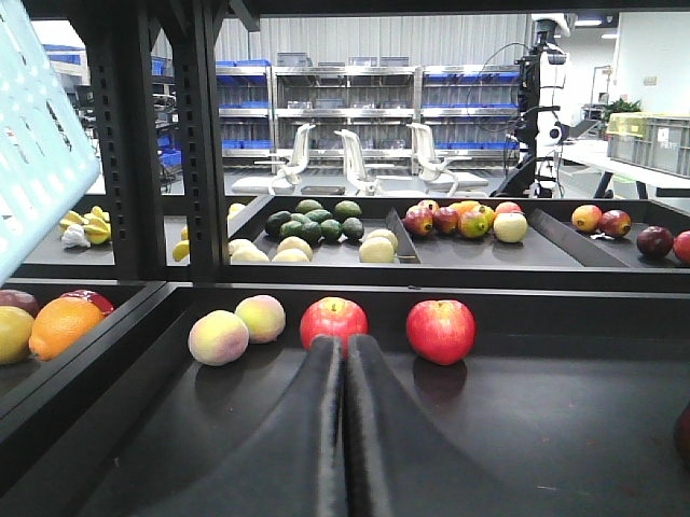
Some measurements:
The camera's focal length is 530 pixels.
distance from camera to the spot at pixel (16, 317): 75.7 cm
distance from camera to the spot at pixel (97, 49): 82.2 cm
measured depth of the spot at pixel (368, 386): 9.3 cm
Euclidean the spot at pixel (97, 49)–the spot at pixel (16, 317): 41.4 cm
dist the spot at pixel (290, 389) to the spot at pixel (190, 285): 82.5 cm
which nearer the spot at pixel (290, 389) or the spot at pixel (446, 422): The spot at pixel (290, 389)
